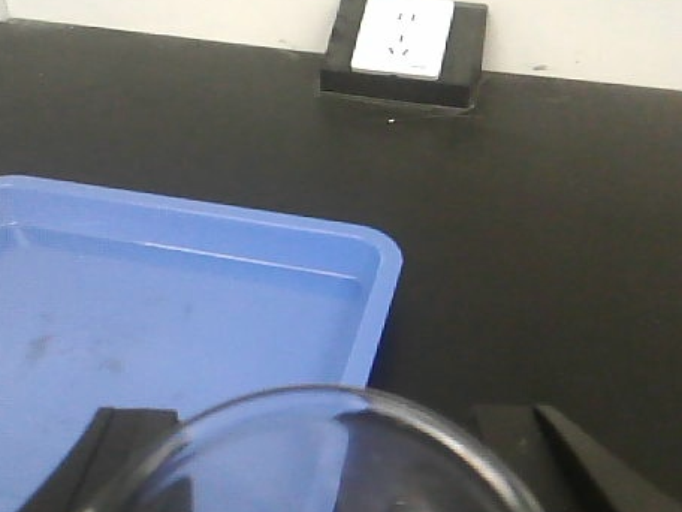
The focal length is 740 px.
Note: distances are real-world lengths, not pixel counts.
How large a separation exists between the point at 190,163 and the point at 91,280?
165 mm

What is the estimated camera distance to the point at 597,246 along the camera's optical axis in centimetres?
53.7

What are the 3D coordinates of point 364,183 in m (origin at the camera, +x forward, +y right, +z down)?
(0.603, 0.019, -0.059)

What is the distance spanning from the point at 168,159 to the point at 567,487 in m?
0.574

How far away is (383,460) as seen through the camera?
0.104m

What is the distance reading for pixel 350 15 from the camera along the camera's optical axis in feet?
2.441

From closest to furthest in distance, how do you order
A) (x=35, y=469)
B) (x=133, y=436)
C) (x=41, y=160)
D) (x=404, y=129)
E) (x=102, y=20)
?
(x=133, y=436), (x=35, y=469), (x=41, y=160), (x=404, y=129), (x=102, y=20)

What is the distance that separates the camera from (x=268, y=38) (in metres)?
0.822

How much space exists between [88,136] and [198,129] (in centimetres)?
9.7

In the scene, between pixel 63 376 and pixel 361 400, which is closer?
pixel 361 400

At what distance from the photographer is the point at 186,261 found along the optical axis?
0.518 metres

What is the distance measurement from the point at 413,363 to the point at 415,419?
347 mm

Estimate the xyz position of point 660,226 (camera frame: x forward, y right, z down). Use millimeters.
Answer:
(555, 236, -22)

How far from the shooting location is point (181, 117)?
694 millimetres

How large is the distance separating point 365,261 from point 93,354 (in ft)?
0.599

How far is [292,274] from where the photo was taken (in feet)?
1.666

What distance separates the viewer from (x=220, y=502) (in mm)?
107

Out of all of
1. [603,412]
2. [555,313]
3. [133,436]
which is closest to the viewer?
[133,436]

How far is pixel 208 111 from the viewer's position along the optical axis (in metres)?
0.705

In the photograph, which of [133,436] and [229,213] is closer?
[133,436]

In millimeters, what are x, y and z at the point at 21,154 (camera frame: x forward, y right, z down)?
(641, -278, -88)

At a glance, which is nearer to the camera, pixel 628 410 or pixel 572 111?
pixel 628 410

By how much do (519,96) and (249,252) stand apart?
35.2 centimetres
